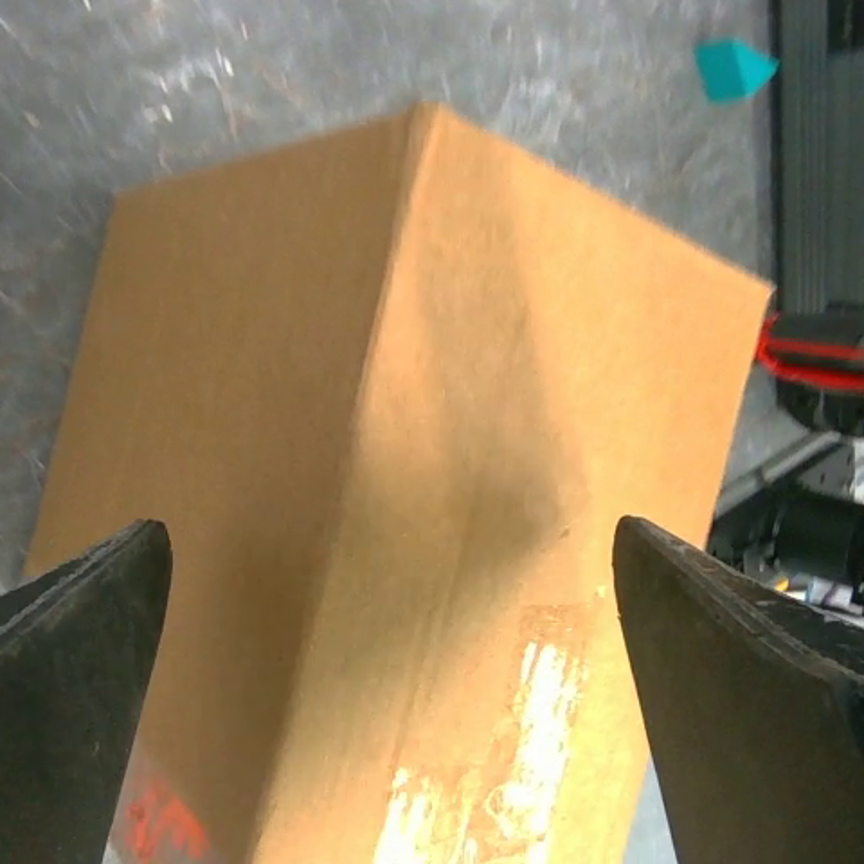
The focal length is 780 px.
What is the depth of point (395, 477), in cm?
13.7
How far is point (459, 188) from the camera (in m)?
0.14
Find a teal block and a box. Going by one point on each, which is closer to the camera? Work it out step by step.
Teal block: pixel (737, 67), depth ≈ 43.3 cm
Box: pixel (414, 351), depth ≈ 13.6 cm
Depths: 13.6 < 43.3
Closer: box
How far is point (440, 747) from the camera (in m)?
0.15
